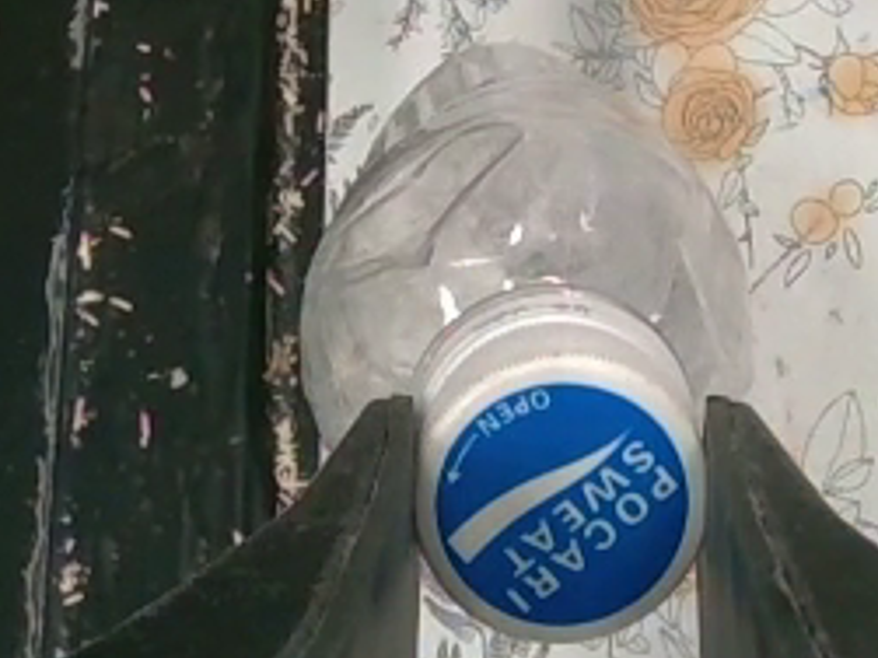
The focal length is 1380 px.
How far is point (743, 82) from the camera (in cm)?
37.1
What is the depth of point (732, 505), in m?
0.117
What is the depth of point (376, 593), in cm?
9.1
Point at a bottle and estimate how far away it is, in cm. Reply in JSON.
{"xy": [470, 215], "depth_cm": 17.7}
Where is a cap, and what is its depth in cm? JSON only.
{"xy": [557, 505], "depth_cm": 12.5}
